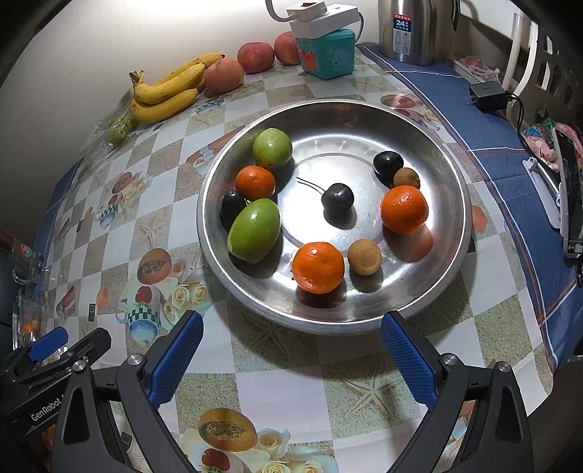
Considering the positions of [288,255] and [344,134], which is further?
[344,134]

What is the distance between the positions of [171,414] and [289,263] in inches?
7.24

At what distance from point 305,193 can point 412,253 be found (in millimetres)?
110

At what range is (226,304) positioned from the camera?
0.179 metres

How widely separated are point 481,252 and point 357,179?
0.141 m

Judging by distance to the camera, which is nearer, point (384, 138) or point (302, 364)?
point (302, 364)

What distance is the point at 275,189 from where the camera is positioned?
0.695ft

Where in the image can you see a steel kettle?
[411,28]

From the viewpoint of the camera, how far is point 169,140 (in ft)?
0.945

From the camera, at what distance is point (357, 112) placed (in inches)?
8.01

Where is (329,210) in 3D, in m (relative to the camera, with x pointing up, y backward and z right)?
(0.033, -0.184, 0.033)

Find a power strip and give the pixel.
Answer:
(323, 22)

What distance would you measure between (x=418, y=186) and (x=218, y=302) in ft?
0.662

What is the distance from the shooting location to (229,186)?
206mm

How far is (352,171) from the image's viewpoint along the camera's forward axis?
0.205 meters

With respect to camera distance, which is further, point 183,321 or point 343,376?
point 343,376

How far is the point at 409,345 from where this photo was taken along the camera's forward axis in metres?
0.076

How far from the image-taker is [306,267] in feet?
0.484

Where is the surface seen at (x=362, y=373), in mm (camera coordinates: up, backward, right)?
(-89, -138, 52)

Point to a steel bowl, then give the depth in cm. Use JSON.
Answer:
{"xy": [408, 290], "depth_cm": 14.0}
